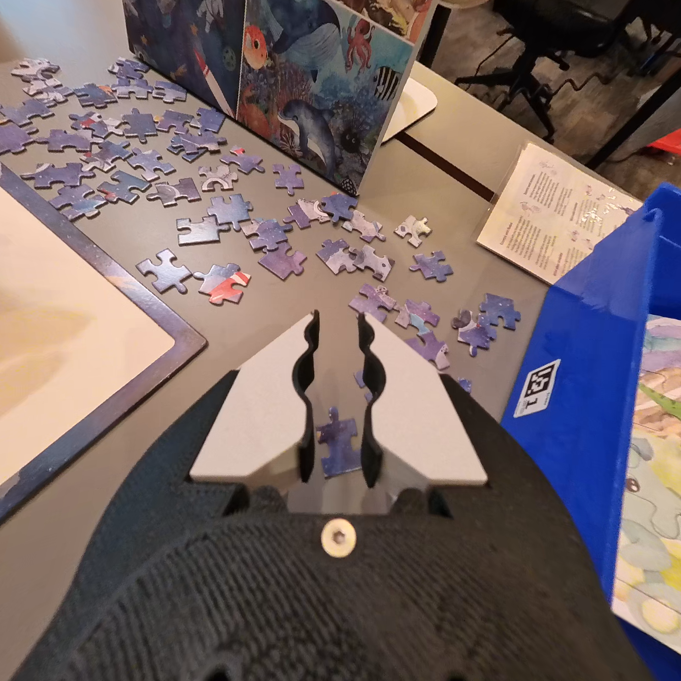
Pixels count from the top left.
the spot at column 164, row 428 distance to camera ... 17.6 cm.
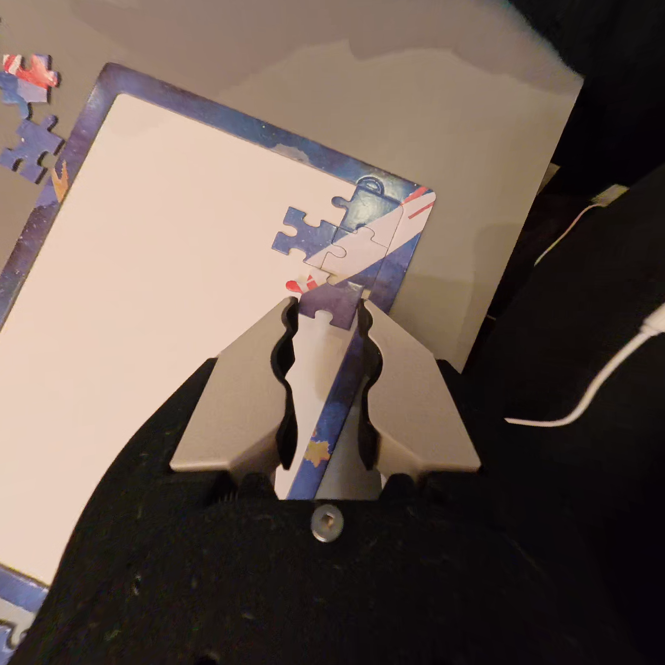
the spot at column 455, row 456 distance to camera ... 6.5 cm.
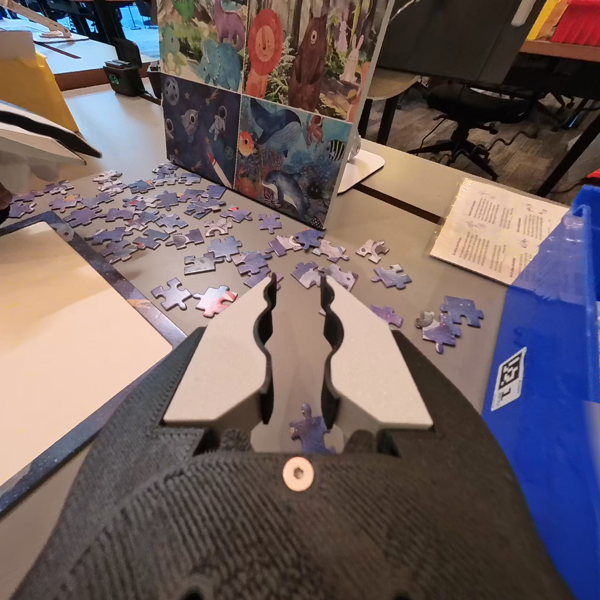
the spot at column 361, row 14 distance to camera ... 21.1 cm.
